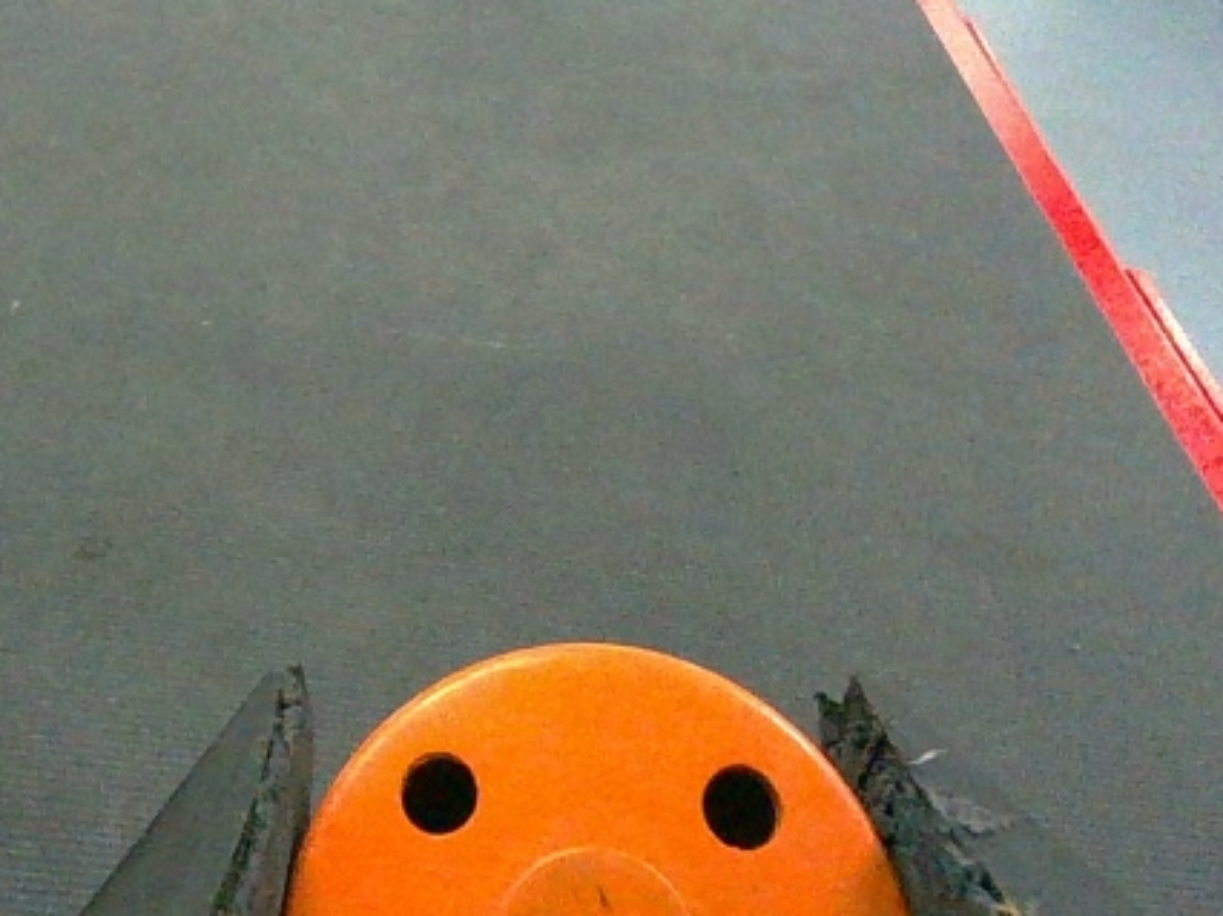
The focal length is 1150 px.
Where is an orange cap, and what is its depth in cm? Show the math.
Location: (584, 860)
Opposite edges: (302, 852), (882, 852)
Apparent span = 882 - 302 = 580 px
Physical span ≈ 4.2 cm
Distance from the camera = focal length * physical span / apparent span = 1150 * 4.2 / 580 = 8.3 cm
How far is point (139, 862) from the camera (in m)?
0.07
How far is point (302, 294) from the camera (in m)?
0.42
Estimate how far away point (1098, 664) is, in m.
0.35
